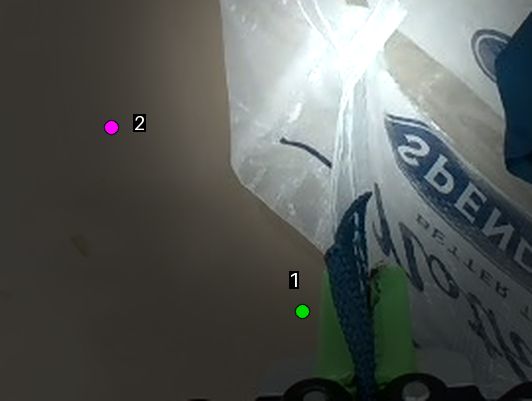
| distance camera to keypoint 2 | 370 mm |
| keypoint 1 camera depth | 366 mm |
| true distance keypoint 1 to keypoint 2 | 137 mm |
